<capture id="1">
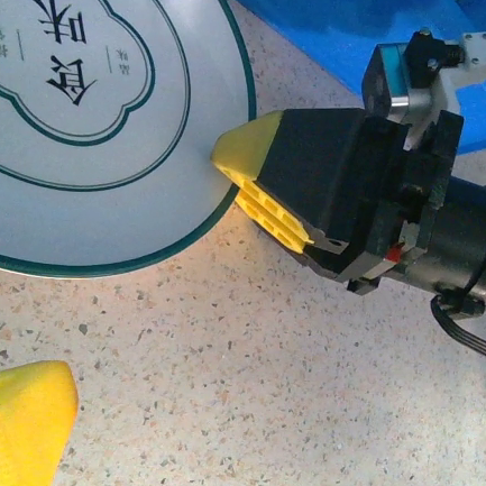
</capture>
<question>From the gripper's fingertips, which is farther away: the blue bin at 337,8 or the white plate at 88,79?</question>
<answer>The blue bin</answer>
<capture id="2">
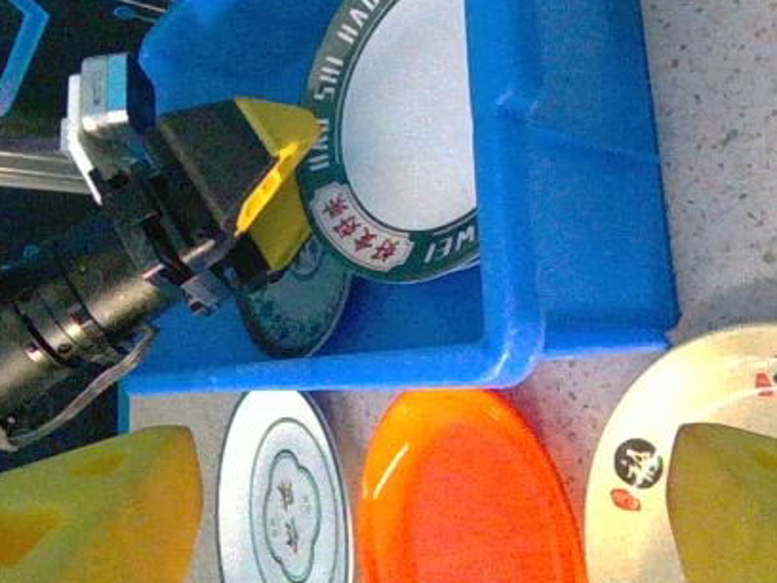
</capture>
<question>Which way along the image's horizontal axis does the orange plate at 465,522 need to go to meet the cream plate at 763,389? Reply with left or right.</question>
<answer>Right</answer>
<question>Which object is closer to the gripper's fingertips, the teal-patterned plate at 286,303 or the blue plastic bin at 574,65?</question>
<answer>The blue plastic bin</answer>
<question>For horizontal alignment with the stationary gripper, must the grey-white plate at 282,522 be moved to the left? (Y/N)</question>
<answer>N</answer>
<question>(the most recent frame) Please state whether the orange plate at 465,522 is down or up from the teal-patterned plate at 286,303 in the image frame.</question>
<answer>Down</answer>
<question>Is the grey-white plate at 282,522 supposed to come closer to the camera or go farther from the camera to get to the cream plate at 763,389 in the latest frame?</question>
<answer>Closer</answer>
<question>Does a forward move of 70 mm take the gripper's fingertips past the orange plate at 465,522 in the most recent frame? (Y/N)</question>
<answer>N</answer>
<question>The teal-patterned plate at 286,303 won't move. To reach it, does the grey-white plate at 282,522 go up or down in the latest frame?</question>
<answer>Up</answer>
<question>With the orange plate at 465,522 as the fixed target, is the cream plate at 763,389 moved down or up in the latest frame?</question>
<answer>Down</answer>
